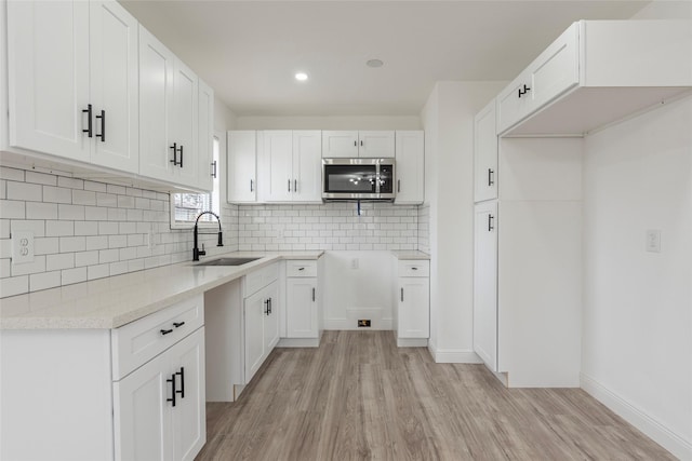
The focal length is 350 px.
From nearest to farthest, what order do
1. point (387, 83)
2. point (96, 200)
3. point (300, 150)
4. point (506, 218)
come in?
point (96, 200), point (506, 218), point (387, 83), point (300, 150)

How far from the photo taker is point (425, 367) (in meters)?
2.99

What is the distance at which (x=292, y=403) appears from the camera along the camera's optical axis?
7.80ft

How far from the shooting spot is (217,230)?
11.5ft

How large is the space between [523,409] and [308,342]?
198 centimetres

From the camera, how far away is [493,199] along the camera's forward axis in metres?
2.67

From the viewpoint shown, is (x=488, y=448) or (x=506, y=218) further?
(x=506, y=218)

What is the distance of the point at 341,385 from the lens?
264 cm

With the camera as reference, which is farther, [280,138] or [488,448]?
[280,138]

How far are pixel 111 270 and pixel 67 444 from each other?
1.05 meters

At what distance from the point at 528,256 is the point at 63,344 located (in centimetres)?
271

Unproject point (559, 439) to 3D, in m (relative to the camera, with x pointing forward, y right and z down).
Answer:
(1.97, 1.22, 1.20)

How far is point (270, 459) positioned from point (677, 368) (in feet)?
7.19

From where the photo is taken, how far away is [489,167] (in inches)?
108

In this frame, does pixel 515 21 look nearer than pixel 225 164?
Yes

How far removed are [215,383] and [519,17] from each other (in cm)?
313

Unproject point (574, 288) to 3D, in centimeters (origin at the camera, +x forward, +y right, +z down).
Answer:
(257, 170, 43)

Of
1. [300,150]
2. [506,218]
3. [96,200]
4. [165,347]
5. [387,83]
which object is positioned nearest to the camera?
[165,347]

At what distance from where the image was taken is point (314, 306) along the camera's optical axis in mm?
3438

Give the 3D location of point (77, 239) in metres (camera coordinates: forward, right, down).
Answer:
(1.72, -1.34, 0.04)

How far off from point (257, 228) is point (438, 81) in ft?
8.24

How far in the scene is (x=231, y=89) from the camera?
329 centimetres

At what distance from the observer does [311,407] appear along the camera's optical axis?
7.61 feet
